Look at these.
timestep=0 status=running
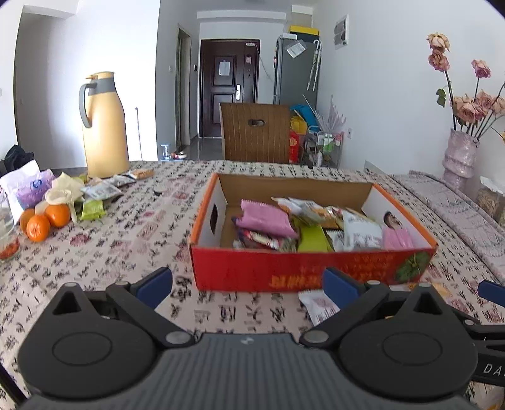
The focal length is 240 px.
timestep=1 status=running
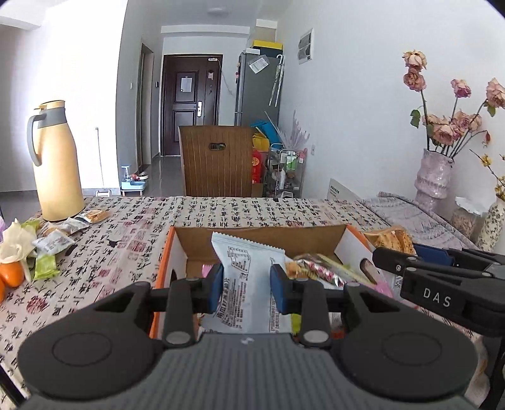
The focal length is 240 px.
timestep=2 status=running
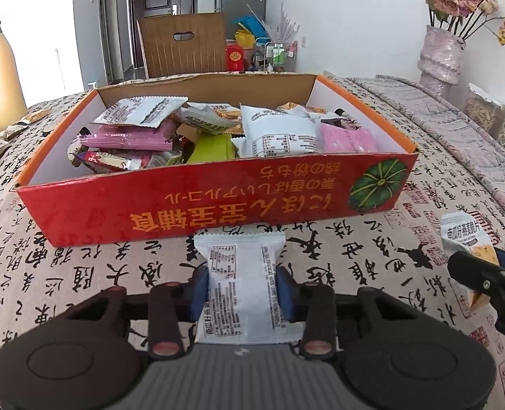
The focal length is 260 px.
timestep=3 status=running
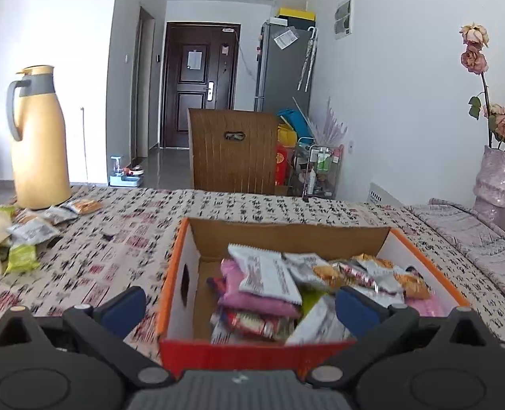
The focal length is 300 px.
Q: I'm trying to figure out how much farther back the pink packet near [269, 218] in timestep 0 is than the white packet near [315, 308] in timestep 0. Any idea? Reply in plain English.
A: Something like 69 mm.
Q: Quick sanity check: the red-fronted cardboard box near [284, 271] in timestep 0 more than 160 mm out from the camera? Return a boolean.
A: True
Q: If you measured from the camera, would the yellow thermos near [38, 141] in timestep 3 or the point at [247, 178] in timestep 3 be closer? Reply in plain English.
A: Looks like the yellow thermos near [38, 141] in timestep 3.
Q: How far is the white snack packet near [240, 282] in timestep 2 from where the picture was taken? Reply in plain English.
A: Somewhere near 142 mm.
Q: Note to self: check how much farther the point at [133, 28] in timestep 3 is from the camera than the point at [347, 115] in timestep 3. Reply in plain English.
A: About 668 mm further away.
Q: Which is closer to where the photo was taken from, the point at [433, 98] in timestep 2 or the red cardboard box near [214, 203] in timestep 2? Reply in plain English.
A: The red cardboard box near [214, 203] in timestep 2, it seems.
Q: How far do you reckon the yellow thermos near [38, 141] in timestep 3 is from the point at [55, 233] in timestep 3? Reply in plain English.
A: ~222 mm
